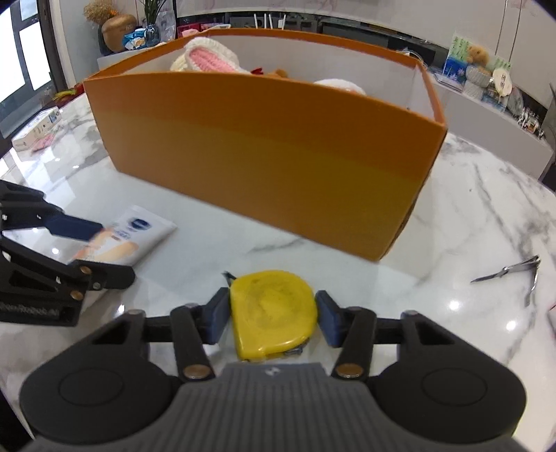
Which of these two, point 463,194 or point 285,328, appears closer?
point 285,328

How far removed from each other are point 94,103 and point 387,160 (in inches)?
10.18

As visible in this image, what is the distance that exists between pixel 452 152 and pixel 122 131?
0.411 meters

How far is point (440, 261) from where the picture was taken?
7.15 inches

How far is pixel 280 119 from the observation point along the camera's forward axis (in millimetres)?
130

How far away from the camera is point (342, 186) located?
0.144m

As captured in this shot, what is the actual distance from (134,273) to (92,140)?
288mm

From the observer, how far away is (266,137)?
142 millimetres

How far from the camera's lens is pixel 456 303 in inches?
6.18

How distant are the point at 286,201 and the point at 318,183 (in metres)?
0.030

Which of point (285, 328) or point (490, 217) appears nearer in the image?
point (285, 328)

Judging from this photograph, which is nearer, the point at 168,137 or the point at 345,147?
the point at 345,147

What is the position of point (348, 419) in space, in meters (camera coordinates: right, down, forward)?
(0.014, 0.037, 0.039)

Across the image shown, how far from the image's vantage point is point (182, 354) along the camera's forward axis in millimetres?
62

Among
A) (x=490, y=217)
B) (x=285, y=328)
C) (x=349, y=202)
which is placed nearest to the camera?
(x=285, y=328)

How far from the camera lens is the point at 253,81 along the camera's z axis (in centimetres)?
11.9

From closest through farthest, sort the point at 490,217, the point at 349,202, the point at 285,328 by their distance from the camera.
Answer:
the point at 285,328 → the point at 349,202 → the point at 490,217

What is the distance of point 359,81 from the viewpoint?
26.9 cm

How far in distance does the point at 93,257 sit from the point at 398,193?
20.6cm

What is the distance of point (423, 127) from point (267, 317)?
114 millimetres

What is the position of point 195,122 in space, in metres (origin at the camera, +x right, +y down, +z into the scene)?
(-0.054, -0.072, 0.155)

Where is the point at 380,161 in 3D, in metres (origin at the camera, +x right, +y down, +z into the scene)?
(0.053, -0.036, 0.122)

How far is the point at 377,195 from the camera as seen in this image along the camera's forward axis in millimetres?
137
